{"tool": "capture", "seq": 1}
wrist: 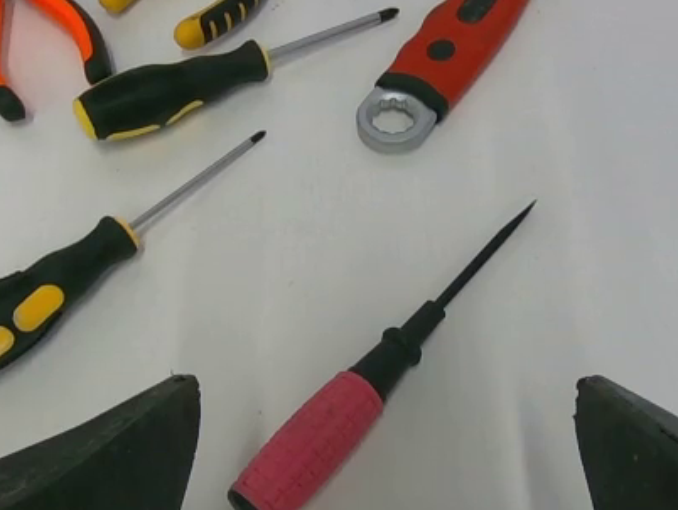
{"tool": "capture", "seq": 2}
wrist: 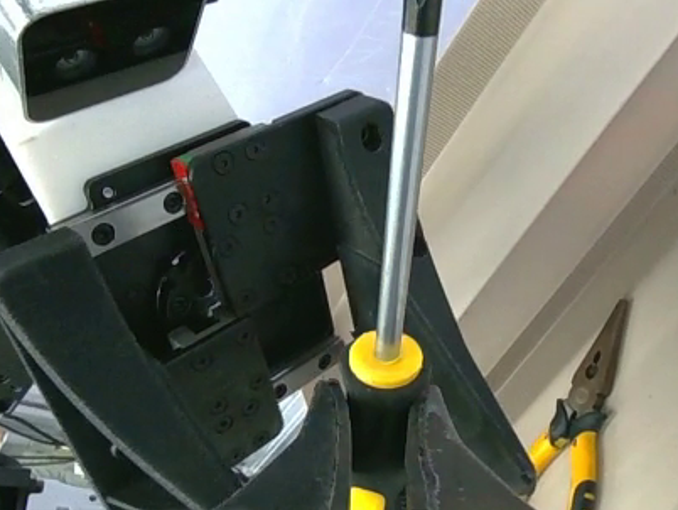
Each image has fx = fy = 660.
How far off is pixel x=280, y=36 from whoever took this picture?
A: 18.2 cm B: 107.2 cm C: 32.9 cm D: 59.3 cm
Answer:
D
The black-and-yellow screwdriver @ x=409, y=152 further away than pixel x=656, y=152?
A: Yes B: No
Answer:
B
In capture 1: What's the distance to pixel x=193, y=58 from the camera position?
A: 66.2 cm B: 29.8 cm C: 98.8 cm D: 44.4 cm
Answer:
B
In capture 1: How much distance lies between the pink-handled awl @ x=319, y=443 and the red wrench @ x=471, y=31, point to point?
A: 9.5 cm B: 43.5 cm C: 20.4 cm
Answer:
C
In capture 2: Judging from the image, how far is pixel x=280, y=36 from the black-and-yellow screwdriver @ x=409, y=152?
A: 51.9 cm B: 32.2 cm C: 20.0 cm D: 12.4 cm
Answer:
A
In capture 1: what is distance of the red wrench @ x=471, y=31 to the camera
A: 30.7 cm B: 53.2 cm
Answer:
A
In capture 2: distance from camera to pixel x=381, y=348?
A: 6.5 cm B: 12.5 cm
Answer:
B
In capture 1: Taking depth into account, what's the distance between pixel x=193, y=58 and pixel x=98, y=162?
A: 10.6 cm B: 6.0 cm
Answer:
B
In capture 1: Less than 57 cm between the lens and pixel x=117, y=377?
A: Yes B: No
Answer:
A
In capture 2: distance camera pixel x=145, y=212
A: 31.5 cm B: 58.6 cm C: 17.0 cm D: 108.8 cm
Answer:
C
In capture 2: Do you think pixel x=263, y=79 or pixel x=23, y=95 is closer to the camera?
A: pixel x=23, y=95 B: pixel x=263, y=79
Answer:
A
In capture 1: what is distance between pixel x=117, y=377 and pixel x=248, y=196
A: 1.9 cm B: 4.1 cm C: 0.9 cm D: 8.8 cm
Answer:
D
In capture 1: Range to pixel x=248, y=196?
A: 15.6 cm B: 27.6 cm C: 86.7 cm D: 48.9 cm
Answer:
B
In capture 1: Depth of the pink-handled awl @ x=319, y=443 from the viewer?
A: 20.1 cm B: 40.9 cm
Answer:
A
